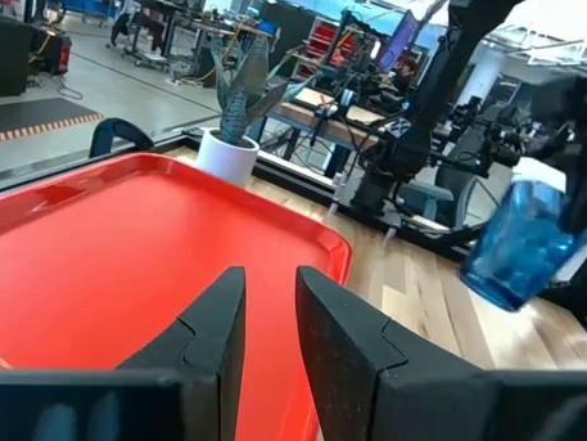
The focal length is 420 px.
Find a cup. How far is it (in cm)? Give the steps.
Position in the image: (523, 250)
Edge pixels: (498, 305), (565, 179)
Size in pixels = √((565 − 498)² + (305 − 179)²) = 143 px
Physical size ≈ 14.1 cm
Distance from the camera = focal length × physical size ÷ size in pixels = 420 × 14.1 ÷ 143 = 41.4 cm
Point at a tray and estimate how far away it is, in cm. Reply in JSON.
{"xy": [58, 270], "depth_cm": 37.8}
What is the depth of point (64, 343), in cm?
30.7
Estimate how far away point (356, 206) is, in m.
0.751
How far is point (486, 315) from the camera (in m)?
0.569
